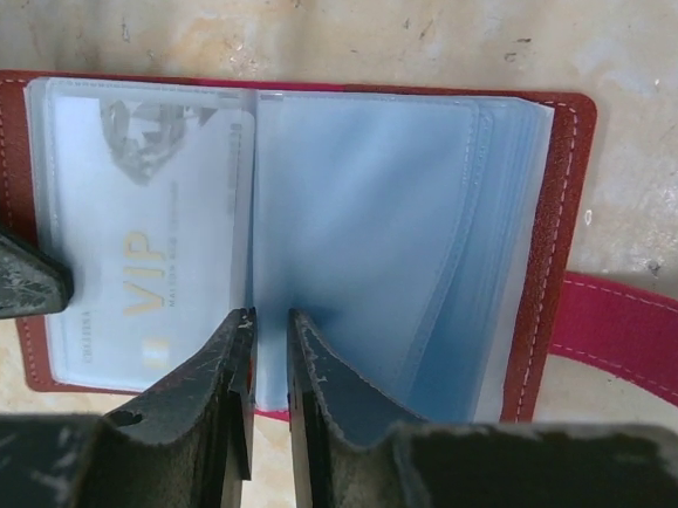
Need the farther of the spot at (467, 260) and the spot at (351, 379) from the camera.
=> The spot at (467, 260).
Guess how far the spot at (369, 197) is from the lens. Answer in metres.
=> About 0.134 m.
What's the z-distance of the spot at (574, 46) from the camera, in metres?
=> About 0.118 m.
